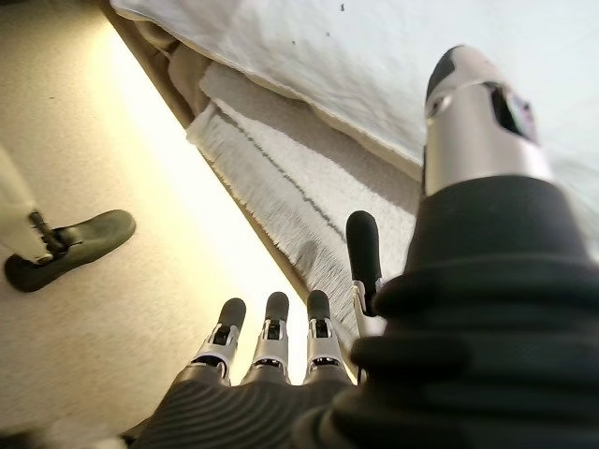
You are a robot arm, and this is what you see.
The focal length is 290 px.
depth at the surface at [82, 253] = 45.5 cm
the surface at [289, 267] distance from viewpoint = 30.2 cm
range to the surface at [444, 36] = 18.5 cm
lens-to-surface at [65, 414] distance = 37.4 cm
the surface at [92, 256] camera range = 46.1 cm
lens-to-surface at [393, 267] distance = 24.5 cm
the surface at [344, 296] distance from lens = 26.3 cm
